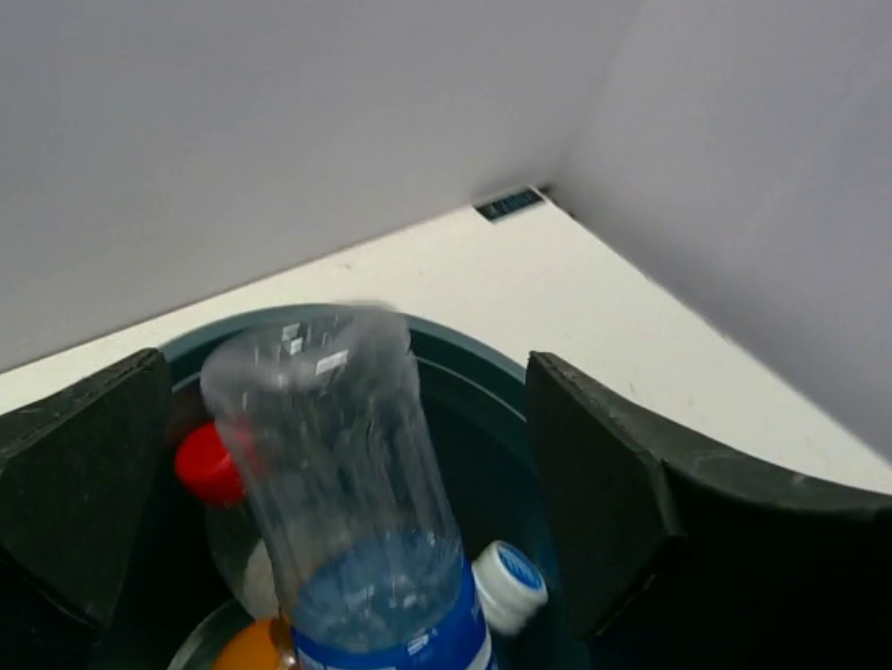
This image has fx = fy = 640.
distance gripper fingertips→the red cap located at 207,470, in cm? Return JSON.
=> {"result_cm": 14.1}
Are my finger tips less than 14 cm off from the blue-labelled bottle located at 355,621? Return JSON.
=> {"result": true}
